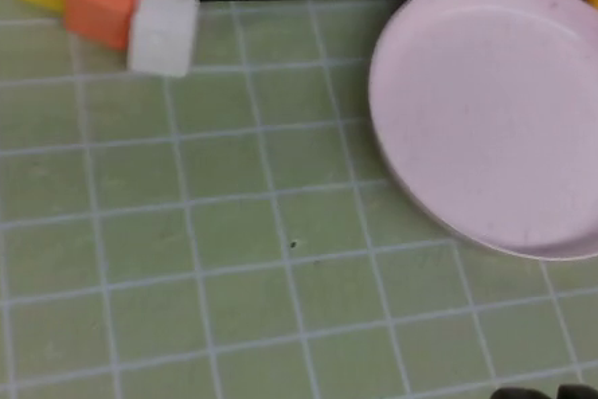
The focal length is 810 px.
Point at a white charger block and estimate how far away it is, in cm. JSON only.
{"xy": [164, 18], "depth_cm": 43.3}
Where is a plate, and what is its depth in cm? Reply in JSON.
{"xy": [520, 112], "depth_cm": 49.0}
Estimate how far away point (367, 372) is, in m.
0.415
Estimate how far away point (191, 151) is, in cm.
44.4
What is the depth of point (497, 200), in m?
0.465
